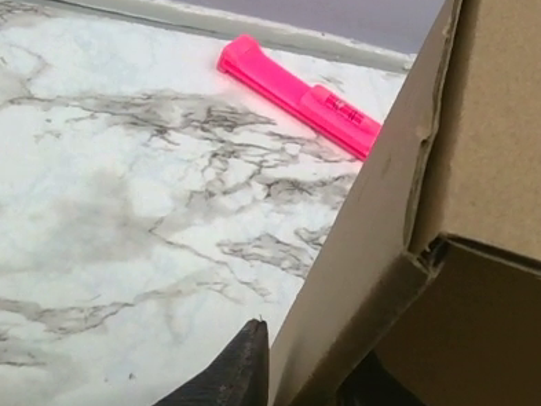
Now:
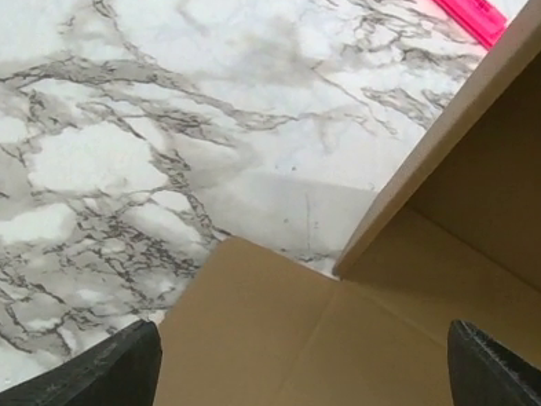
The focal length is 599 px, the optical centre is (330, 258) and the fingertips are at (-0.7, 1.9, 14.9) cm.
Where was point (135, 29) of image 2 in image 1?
out of view
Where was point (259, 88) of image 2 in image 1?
[77, 272]
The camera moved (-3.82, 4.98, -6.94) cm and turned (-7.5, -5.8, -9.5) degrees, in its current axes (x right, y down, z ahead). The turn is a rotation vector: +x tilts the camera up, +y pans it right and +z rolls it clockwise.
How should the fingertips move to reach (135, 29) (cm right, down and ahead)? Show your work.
In image 1: out of view, so can't triangulate
Depth by eye ≈ 31.2 cm
Right of the camera ≈ -10.2 cm
Down from the camera ≈ -12.1 cm
From the fingertips = (right, down, depth) - fingertips = (-10.2, -12.1, 31.2) - (-0.7, 1.9, 14.9) = (-9.5, -14.0, 16.3) cm
Would closing now pinch that exact spot? no
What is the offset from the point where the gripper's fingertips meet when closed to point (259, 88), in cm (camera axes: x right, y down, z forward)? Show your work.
In image 1: (77, 272)
Lens distortion: small
With the camera's turn undone = (77, 272) rotated by (7.5, 5.8, 9.5) degrees = (151, 158)
Shift in x = 151 - 259 = -108 px
Pixels from centre = 151 - 330 = -179 px
Depth = (focal length · move right - pixels from centre · move ahead) / shift = (599 · (-3.82) - (-179) · (-6.94)) / (-108) = (-2288.18 - 1242.26) / (-108) = -3530.44 / (-108) = 32.7 cm
Right of the camera = (x - centre x) · depth / focal length = (259 - 330) · 32.7 / 599 = -3.9 cm
Down from the camera = (y - centre y) · depth / focal length = (88 - 258) · 32.7 / 599 = -9.3 cm
From the fingertips = (right, down, depth) - fingertips = (-3.9, -9.3, 32.7) - (-0.7, 1.9, 14.9) = (-3.2, -11.2, 17.8) cm
Would closing now pinch that exact spot? no
